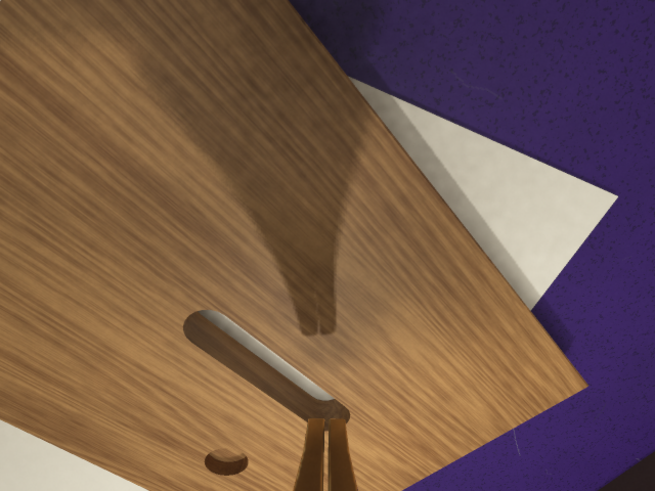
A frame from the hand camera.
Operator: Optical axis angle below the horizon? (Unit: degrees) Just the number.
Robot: 62
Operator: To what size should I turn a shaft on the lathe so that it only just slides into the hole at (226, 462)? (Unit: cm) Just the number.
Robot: 1.6
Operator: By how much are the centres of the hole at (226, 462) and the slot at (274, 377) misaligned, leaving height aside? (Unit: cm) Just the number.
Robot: 4.7
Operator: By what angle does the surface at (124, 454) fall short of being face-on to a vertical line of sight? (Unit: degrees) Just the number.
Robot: 0
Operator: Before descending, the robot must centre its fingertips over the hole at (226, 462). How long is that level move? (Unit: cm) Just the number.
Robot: 5.9
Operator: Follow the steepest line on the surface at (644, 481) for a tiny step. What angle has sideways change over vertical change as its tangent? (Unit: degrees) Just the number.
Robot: 0
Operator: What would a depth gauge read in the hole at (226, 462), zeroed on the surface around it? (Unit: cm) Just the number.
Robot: 0.5
